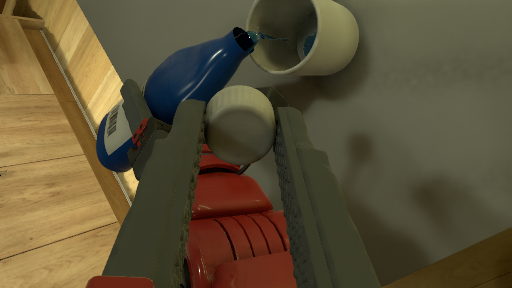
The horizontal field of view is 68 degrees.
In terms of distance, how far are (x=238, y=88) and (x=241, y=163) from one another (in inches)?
1.24

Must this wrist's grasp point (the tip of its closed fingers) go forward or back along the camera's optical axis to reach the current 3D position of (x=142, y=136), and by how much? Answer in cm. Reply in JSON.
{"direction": "forward", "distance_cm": 13.6}

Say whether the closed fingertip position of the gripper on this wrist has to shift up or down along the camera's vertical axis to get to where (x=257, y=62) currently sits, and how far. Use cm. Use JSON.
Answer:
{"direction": "up", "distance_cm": 6.6}

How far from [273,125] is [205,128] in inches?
1.08

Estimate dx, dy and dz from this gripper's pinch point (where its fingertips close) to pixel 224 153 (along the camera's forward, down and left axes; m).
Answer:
(-0.010, 0.014, 0.006)

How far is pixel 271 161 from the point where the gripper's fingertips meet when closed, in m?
0.31

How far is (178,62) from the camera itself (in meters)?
0.34

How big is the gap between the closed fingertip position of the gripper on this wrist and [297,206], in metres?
0.07

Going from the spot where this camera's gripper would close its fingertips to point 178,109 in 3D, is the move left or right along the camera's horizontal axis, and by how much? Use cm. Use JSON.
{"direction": "left", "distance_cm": 2.4}

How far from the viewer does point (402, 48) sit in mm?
369

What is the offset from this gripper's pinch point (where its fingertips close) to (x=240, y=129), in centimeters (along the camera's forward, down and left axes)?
(-1.5, 0.4, -0.1)

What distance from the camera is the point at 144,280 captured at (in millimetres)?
73

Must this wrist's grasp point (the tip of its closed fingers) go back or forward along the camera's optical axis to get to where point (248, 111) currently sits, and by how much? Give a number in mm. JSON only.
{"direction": "back", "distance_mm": 19}

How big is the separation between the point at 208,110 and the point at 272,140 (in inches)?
1.15

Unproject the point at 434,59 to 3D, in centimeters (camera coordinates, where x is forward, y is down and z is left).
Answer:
(35.4, -7.9, -16.7)

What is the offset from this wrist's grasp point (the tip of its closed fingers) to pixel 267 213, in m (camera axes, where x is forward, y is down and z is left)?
(0.071, 0.054, -0.014)

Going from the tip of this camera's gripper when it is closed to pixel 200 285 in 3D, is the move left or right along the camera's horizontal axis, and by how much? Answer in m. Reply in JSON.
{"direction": "left", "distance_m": 0.020}

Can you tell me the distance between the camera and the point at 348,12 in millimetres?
380

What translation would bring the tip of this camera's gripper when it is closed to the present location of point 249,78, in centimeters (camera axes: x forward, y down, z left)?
(31.3, -7.3, 0.1)

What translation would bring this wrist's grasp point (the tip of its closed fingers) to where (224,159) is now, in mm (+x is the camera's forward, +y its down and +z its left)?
(-9, 17, 6)
